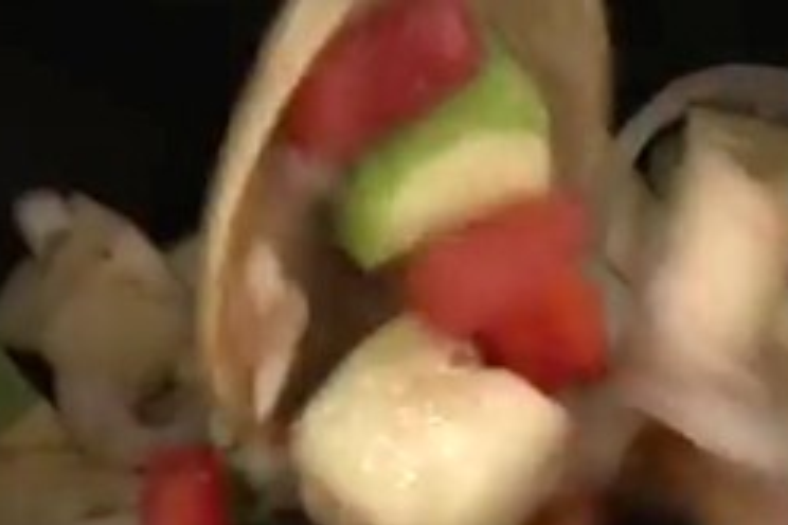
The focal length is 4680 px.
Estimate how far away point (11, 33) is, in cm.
58.2
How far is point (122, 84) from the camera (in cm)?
60.3
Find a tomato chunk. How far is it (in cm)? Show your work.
Position in the image: (497, 265)
Opposite edges: (414, 310), (589, 214)
Span in pixels = √((589 - 414)² + (310 - 214)²) = 200 px
Physical span ≈ 2.3 cm
Depth = focal length · physical span / span in pixels = 4680 · 2.3 / 200 = 53.8 cm
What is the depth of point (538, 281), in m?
0.54
